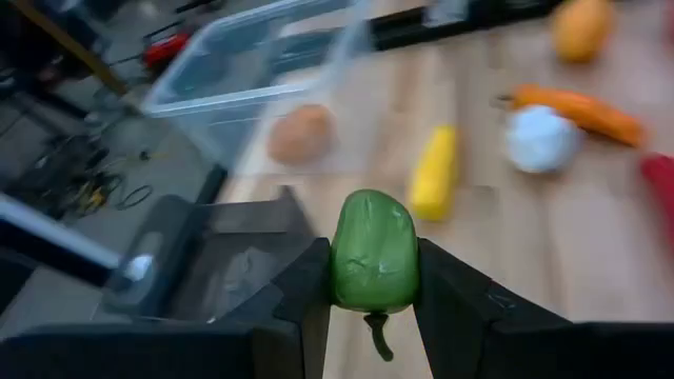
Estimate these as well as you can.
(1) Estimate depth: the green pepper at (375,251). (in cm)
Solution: Roughly 9.2cm from the viewpoint.
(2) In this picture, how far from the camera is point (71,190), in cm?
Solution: Its depth is about 252.8cm.
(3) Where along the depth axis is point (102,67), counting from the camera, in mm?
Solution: Point (102,67) sits about 2596mm away.
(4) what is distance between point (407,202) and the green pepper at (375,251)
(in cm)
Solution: approx 28.1cm
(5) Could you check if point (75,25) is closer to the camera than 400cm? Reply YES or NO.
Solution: YES
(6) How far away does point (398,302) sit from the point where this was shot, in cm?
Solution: About 9.1cm from the camera.
